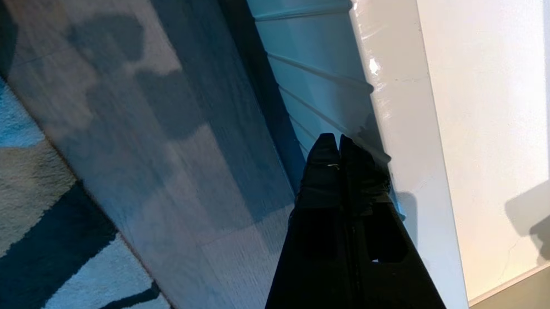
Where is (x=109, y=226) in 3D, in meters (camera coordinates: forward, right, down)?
(0.493, -0.221, 0.098)

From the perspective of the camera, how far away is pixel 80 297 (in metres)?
0.508

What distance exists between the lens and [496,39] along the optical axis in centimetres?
21.4

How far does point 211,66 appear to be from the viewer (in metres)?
0.505

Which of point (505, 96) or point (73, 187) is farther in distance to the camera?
point (73, 187)

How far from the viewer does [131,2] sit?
1.507 ft

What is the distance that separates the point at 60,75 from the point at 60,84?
0.010 meters

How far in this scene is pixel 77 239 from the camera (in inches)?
19.09

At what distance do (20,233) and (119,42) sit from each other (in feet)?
0.881

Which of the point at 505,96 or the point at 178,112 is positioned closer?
the point at 505,96

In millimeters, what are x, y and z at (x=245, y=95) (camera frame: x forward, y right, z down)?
(528, -42, -86)

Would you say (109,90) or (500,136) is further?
(109,90)

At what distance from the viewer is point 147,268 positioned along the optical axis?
525mm

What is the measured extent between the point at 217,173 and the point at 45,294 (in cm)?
27.8

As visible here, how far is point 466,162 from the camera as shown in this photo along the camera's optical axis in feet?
0.776

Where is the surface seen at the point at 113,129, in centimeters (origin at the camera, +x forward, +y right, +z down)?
(47.6, -20.7, -3.2)

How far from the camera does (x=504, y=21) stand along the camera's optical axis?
0.212 m

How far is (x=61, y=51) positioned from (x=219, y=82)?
0.615ft

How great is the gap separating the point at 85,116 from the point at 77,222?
13.9 centimetres

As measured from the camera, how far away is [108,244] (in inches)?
19.61

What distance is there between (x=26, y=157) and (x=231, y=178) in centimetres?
25.2
